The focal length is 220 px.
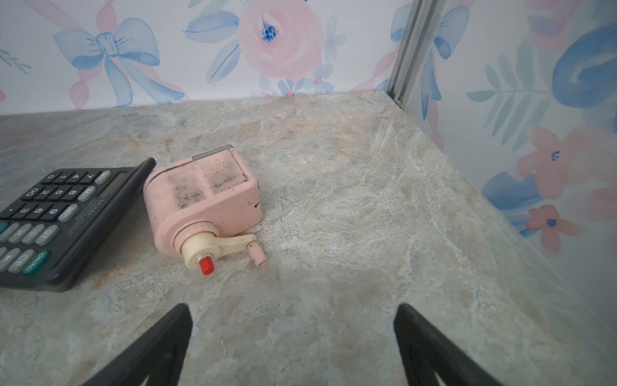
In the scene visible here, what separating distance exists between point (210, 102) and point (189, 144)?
13.0 centimetres

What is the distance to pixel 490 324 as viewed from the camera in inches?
6.54

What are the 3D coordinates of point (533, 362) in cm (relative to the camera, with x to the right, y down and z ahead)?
(16.7, 11.0, 15.1)

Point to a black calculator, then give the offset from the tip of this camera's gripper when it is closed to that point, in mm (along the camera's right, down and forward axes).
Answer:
[63, 214], offset (-206, -33, 96)

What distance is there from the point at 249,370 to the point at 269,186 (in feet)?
0.533

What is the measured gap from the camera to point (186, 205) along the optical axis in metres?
0.164

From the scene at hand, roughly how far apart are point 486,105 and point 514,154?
7.3cm

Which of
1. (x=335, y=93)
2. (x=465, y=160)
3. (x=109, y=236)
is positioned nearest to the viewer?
(x=109, y=236)

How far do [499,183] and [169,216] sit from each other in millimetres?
369

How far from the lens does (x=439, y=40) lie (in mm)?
351

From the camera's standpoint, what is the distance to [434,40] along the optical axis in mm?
361

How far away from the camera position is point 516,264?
0.198 meters

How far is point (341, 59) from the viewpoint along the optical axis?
1.302 feet

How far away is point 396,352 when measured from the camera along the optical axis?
154mm

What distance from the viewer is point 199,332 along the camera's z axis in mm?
87

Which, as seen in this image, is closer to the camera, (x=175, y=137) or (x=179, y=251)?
(x=179, y=251)

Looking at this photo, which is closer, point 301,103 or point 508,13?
point 508,13

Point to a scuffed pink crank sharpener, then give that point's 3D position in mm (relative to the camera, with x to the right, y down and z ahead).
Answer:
(203, 200), at (-70, 5, 167)

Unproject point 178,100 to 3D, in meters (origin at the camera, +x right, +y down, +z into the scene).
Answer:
(-0.215, -0.160, 0.399)
